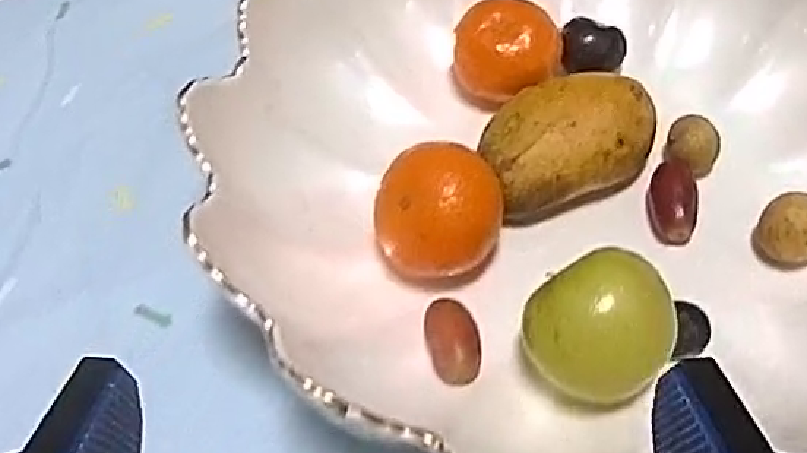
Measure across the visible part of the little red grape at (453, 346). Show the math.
Actual size ~ 3.0 cm
Endpoints: (445, 298), (460, 386)
Size in the image = sqrt((460 - 445)**2 + (386 - 298)**2) = 89 px
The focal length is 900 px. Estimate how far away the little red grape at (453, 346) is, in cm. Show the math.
Distance = focal length * actual size / size in the image = 900 * 3.0 / 89 = 30.3 cm
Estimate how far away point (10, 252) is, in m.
0.347
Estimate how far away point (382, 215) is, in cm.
30.8
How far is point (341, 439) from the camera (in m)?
0.286
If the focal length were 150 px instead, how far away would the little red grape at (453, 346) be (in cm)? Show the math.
Distance = focal length * actual size / size in the image = 150 * 3.0 / 89 = 5.1 cm
